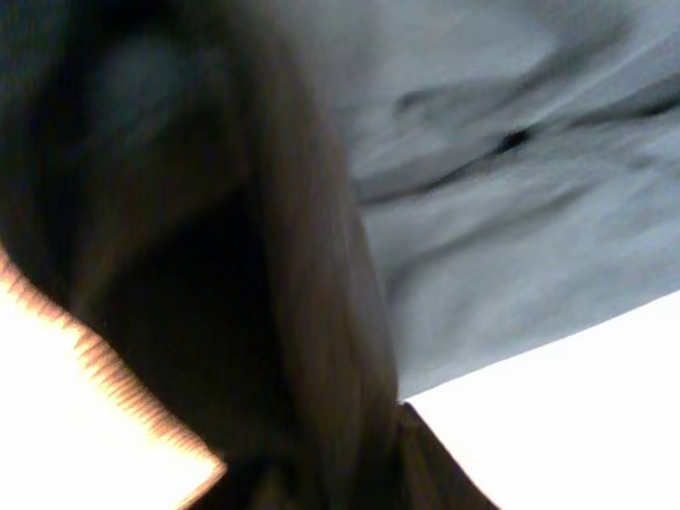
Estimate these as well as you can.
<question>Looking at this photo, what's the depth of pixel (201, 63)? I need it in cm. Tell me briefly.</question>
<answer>Pixel (201, 63) appears at a camera distance of 15.7 centimetres.</answer>
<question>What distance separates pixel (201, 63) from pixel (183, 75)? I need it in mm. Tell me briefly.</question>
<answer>The real-world distance between pixel (201, 63) and pixel (183, 75) is approximately 8 millimetres.</answer>
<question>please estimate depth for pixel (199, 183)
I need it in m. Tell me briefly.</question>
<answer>Seen from the camera, pixel (199, 183) lies at a depth of 0.167 metres.</answer>
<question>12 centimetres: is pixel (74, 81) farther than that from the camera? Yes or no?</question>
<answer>Yes</answer>
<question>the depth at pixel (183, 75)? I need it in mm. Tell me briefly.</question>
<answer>The distance from the camera to pixel (183, 75) is 158 millimetres.</answer>
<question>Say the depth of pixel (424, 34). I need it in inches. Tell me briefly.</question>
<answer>Measured from the camera, pixel (424, 34) is 6.5 inches away.</answer>
